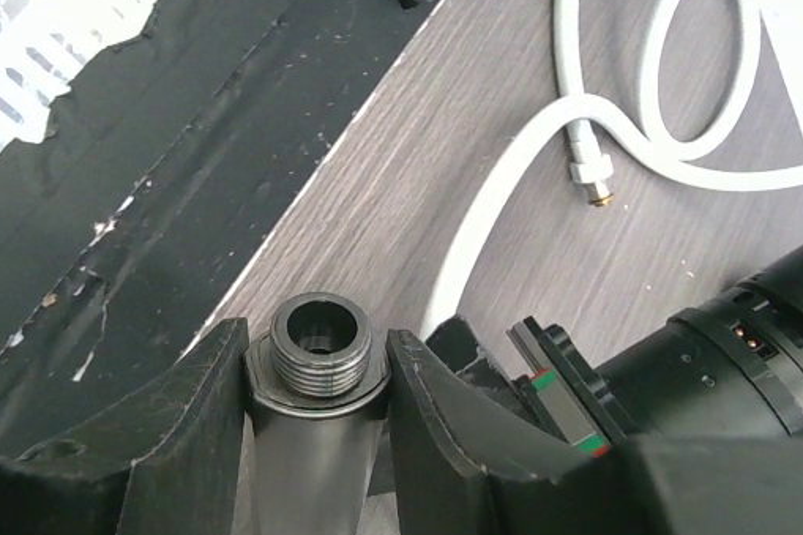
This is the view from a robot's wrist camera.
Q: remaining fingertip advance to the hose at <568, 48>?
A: 26.4 cm along the approach axis.
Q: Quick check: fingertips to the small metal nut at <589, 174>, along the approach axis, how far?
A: Around 21.7 cm to go.
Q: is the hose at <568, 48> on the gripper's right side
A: yep
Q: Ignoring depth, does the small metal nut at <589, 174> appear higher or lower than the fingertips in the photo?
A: In the photo, the small metal nut at <589, 174> appears higher than the fingertips.
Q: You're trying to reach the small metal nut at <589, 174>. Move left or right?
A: For the small metal nut at <589, 174>, it's right.
